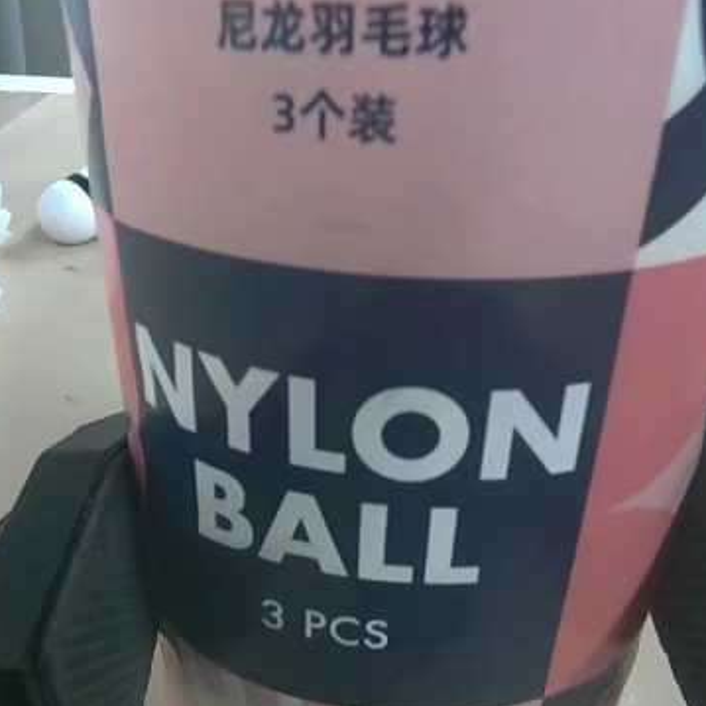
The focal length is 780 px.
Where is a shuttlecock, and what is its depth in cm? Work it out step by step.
Position in the image: (63, 209)
Opposite edges: (60, 182), (73, 244)
Size in pixels = √((73 - 60)² + (244 - 182)²) = 63 px
Real size ≈ 2.4 cm
Depth = focal length · real size / size in pixels = 780 · 2.4 / 63 = 29.7 cm
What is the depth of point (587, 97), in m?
0.051
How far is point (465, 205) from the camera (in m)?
0.053
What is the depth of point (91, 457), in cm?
7.5
